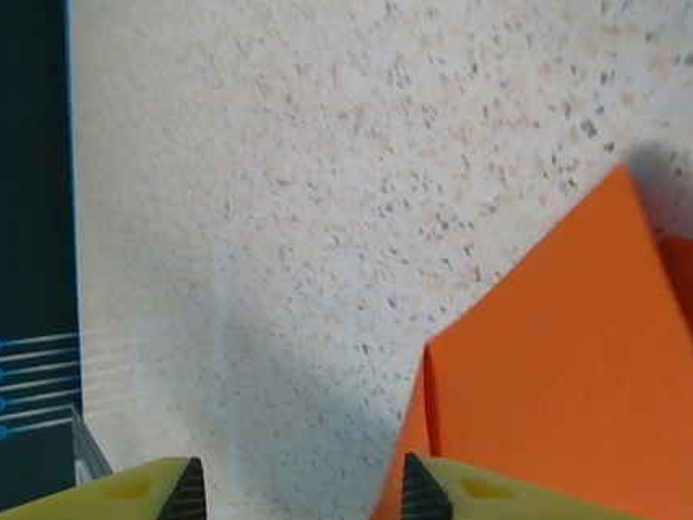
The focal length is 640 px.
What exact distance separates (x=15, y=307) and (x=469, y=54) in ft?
2.201

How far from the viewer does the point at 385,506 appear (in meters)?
0.236

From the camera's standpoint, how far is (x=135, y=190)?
19.29 inches

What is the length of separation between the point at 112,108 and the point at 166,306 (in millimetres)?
191

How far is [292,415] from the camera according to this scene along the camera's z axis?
308 millimetres

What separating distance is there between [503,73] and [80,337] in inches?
27.43

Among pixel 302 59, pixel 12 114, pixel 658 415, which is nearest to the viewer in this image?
pixel 658 415

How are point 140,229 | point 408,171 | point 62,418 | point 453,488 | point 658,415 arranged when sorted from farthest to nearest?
point 62,418
point 140,229
point 408,171
point 658,415
point 453,488

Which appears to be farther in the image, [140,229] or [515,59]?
[140,229]

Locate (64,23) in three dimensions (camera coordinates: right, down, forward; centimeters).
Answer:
(-31.2, -26.1, 67.3)

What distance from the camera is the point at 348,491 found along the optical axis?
0.899 feet

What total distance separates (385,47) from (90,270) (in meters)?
0.503

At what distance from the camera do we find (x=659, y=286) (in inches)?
5.76

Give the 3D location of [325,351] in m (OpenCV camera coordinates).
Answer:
(-0.010, 0.040, 0.279)

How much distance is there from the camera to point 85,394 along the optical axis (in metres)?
0.703

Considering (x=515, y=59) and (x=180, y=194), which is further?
(x=180, y=194)

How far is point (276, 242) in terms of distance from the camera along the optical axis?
1.010 ft

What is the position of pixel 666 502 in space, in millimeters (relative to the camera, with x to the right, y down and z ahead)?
(68, 52, 140)

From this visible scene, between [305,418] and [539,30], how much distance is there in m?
0.196

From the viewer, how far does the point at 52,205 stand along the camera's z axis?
705 millimetres

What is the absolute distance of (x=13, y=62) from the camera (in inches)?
25.82

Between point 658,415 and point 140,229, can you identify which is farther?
point 140,229

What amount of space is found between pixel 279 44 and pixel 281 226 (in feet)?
0.276
